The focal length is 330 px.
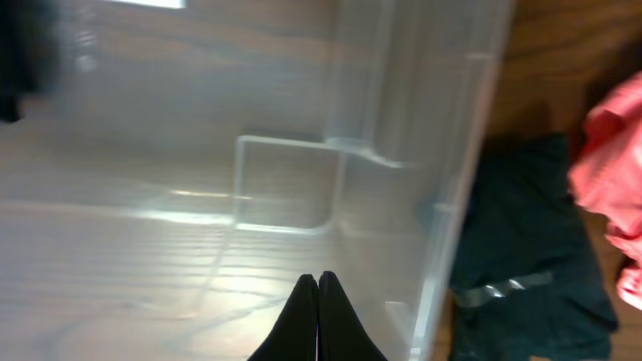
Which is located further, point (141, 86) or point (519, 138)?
point (519, 138)

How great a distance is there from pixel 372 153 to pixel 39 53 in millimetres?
229

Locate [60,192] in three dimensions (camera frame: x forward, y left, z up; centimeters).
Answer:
(22.6, 18.0, -0.9)

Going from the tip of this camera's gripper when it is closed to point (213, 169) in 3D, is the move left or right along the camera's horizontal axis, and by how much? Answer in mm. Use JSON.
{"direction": "left", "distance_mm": 75}

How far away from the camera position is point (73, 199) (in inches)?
8.97

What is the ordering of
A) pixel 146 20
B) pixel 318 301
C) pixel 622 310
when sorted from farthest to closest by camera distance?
pixel 622 310 → pixel 146 20 → pixel 318 301

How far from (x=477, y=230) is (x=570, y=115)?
0.127 meters

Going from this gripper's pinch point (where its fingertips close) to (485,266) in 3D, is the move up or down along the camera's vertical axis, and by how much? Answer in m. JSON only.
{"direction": "down", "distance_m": 0.029}

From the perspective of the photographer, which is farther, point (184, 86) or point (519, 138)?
point (519, 138)

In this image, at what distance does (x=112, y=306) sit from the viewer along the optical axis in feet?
0.821

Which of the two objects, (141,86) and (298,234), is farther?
(298,234)

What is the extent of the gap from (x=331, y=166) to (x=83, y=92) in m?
0.174

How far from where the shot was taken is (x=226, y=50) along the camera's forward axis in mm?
216

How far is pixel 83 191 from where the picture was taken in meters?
0.227

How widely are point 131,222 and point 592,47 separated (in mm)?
368

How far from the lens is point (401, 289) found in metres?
0.264

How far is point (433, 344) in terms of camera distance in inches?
11.30

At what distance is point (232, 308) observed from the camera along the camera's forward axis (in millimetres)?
262

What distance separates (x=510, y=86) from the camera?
24.4 centimetres

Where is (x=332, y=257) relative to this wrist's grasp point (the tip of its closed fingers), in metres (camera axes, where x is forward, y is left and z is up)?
(0.166, -0.012, -0.028)

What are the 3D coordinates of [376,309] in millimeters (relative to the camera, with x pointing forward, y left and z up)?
(267, -48, -107)

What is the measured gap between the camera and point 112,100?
21.5 cm

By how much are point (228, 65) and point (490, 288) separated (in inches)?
9.89

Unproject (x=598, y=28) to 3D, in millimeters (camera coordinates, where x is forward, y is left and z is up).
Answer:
(241, -209, 112)

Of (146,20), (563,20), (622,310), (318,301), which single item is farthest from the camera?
(622,310)

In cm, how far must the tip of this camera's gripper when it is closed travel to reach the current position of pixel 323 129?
15.8

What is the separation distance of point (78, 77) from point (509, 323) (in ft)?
1.189
